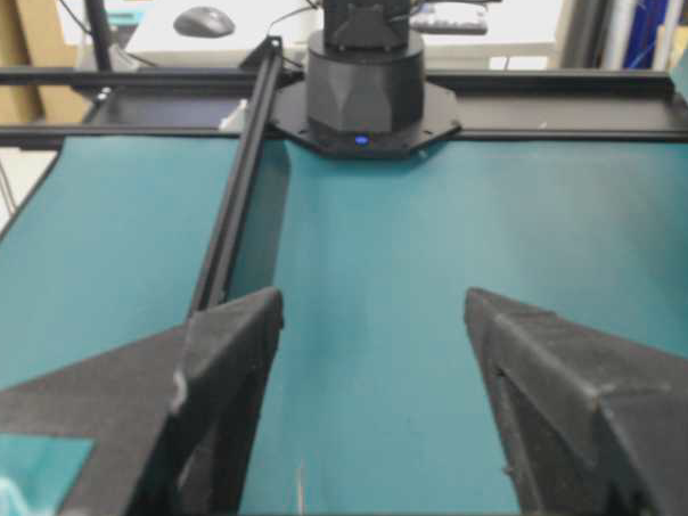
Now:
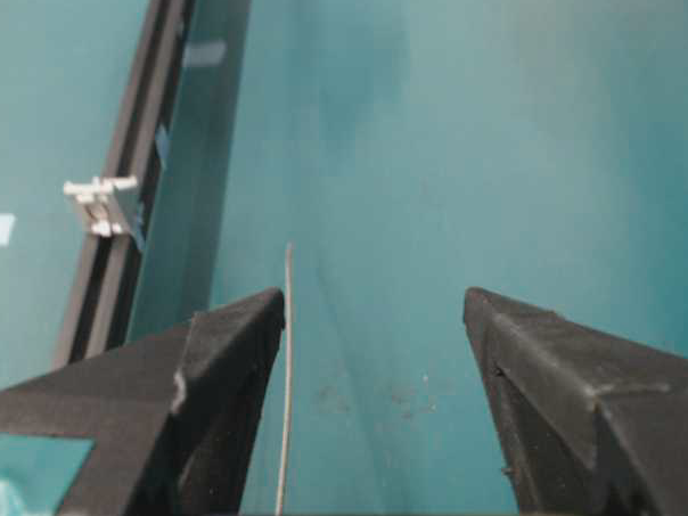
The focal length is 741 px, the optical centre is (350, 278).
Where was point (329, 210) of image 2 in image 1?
[344, 433]
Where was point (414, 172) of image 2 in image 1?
[412, 404]
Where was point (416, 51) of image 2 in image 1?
[414, 311]
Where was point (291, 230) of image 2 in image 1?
[313, 448]
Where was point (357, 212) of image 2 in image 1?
[366, 435]
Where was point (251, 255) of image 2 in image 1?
[280, 468]
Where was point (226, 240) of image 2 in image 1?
[260, 456]
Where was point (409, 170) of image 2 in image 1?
[408, 402]
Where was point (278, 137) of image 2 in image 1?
[304, 375]
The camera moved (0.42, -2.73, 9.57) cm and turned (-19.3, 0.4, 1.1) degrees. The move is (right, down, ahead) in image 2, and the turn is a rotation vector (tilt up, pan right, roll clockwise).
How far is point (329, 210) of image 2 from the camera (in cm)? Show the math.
In image 1: (344, 433)
Lens distortion: small
Without the rotation = (344, 433) rotated by (19.3, -0.4, -1.1) degrees = (339, 181)
Parallax in y = 181 - 210 = -29 px
Pixels from centre = 181 - 278 = -97 px
Depth = (focal length * move down - pixels from centre * move ahead) / parallax = (741 * (-2.73) - (-97) * 9.57) / (-29) = (-2022.93 - (-928.29)) / (-29) = -1094.64 / (-29) = 37.7 cm
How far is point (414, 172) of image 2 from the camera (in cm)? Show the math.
In image 1: (412, 404)
Lens distortion: small
Without the rotation = (412, 404) rotated by (19.3, -0.4, -1.1) degrees = (407, 151)
Parallax in y = 151 - 172 = -21 px
Pixels from centre = 151 - 278 = -127 px
Depth = (focal length * move down - pixels from centre * move ahead) / parallax = (741 * (-2.73) - (-127) * 9.57) / (-21) = (-2022.93 - (-1215.39)) / (-21) = -807.54 / (-21) = 38.5 cm
